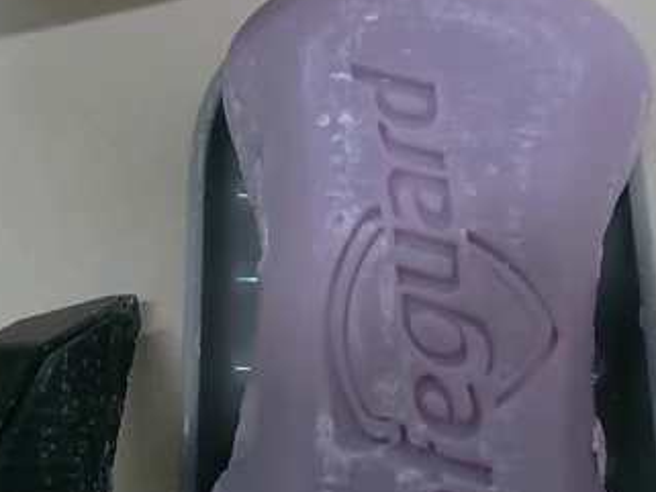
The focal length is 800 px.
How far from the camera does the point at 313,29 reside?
0.08 metres

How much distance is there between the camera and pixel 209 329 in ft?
0.33

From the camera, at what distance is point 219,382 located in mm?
98

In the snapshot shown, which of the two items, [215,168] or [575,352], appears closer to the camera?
[575,352]

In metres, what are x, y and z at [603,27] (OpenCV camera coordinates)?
(0.030, -0.024, 0.088)

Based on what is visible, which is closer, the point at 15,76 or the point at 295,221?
the point at 295,221

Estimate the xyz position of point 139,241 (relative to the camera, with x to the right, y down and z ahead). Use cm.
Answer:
(-2.5, 0.0, 10.6)

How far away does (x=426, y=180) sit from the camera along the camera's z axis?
3.13 inches

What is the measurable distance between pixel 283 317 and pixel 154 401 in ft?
0.10

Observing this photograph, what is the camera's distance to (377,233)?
0.08 metres

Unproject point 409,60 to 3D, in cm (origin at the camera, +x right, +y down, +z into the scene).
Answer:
(0.8, -1.9, 8.2)

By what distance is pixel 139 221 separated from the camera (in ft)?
0.35

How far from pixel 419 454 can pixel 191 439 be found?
3.5 cm

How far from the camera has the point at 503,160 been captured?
0.266 feet

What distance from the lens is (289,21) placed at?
0.09 meters

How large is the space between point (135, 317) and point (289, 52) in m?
0.04

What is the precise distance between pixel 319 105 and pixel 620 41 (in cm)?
3.5

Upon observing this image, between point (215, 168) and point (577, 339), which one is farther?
point (215, 168)

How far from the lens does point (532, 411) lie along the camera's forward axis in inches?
2.89

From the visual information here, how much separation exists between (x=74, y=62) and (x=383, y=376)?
0.235 feet
